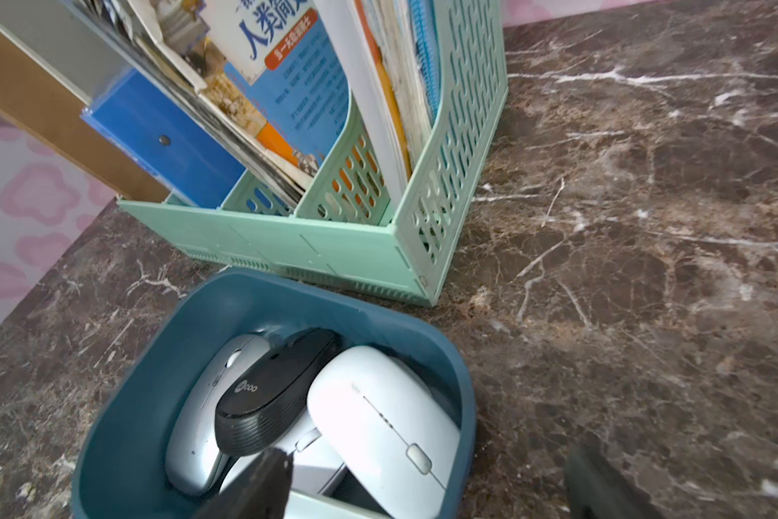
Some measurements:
To be in line with the white mouse @ (383,423), the fingertips should slide 2.3 cm to the left.
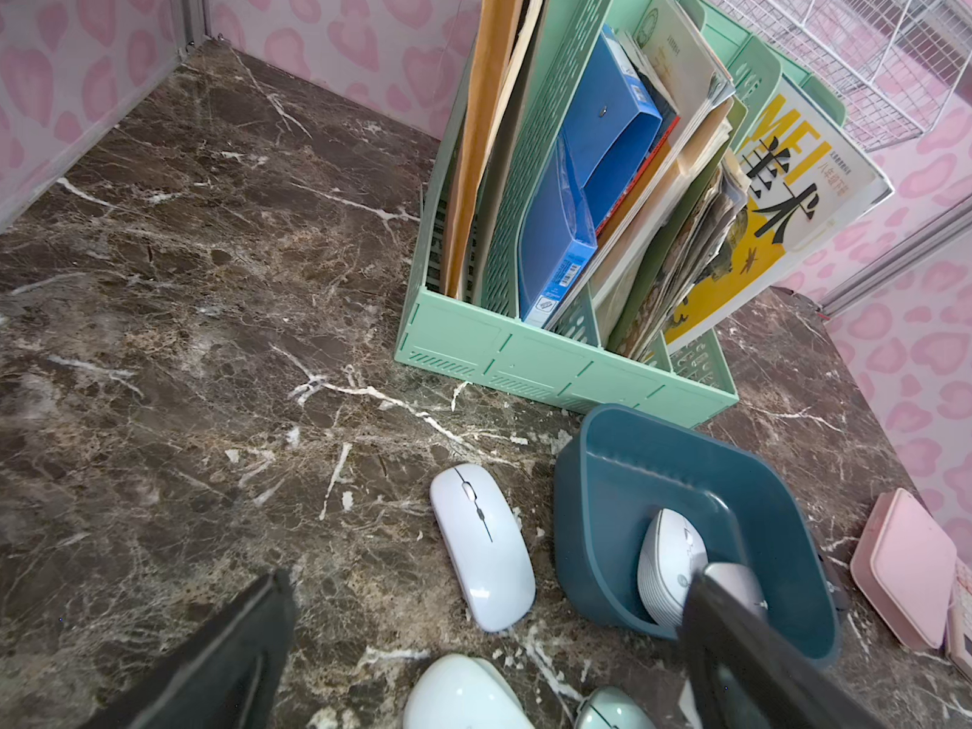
To be in line with the white mouse @ (474,517), the fingertips should slide 0.6 cm to the left.
